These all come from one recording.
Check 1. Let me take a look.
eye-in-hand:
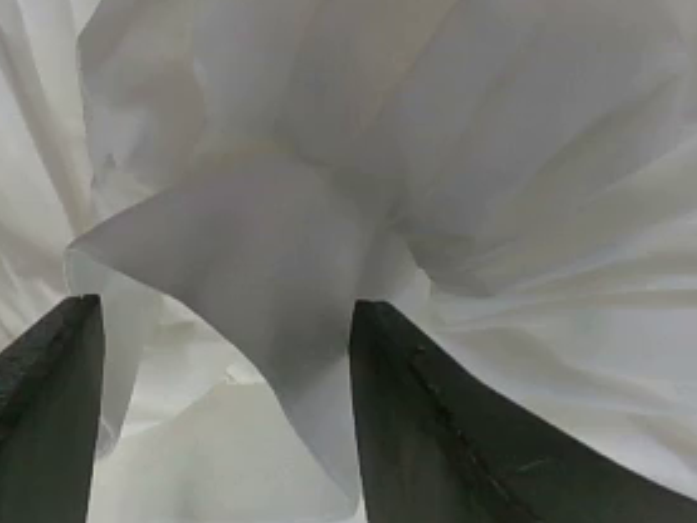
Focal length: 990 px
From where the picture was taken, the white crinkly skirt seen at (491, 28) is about 19.4 centimetres away.
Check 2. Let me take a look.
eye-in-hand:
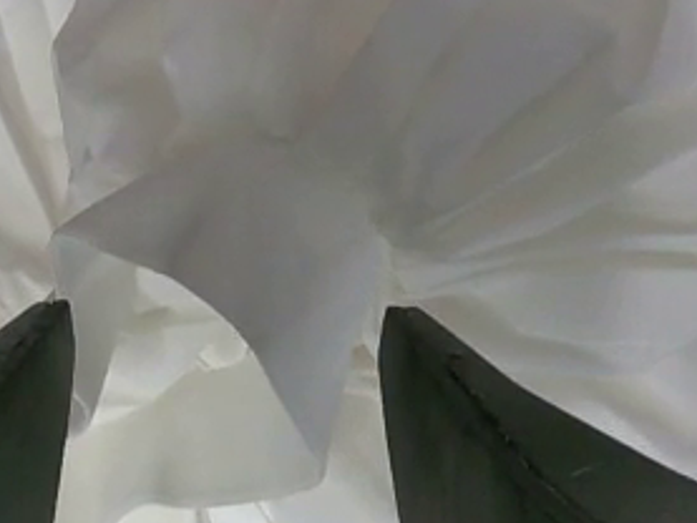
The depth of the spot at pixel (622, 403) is 21.2 centimetres.
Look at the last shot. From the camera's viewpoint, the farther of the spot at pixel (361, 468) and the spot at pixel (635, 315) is the spot at pixel (361, 468).
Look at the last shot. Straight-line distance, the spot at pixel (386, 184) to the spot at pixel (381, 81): 2.1 centimetres.
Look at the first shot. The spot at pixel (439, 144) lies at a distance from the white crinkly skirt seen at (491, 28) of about 2.5 centimetres.
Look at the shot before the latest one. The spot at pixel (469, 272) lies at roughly 20.0 centimetres from the camera.
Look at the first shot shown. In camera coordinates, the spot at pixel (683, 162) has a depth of 19.8 centimetres.
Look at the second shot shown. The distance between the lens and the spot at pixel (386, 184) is 19.6 centimetres.
